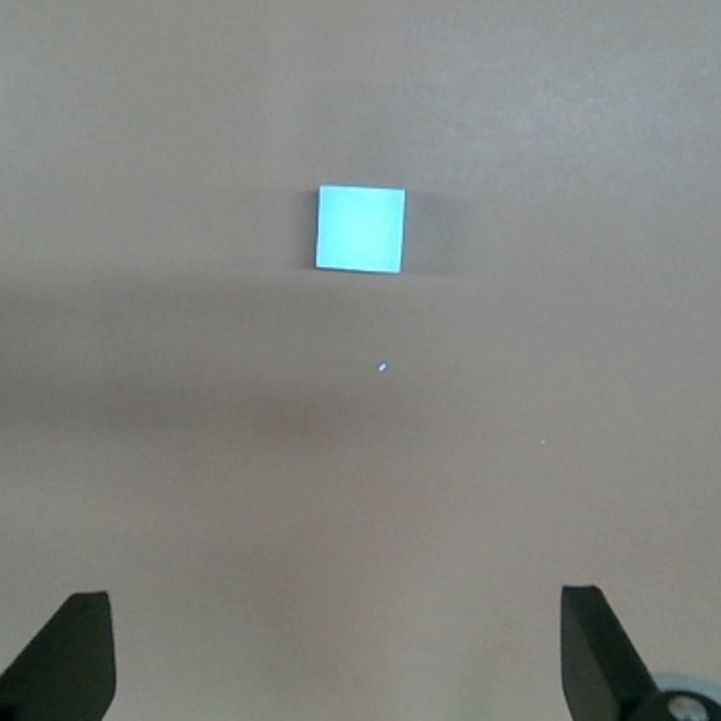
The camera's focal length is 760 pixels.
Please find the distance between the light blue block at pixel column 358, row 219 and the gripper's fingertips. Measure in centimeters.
40.1 cm
